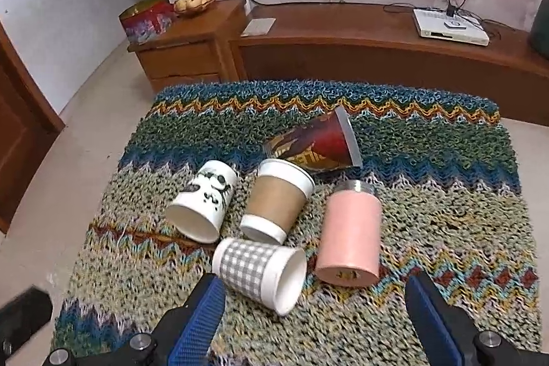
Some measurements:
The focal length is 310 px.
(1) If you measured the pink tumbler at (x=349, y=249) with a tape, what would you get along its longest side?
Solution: Approx. 115 millimetres
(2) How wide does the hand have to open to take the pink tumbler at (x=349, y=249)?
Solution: Approx. 60 millimetres
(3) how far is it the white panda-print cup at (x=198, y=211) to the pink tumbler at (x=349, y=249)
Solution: Approx. 167 millimetres
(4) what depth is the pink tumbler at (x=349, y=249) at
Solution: Approx. 296 millimetres
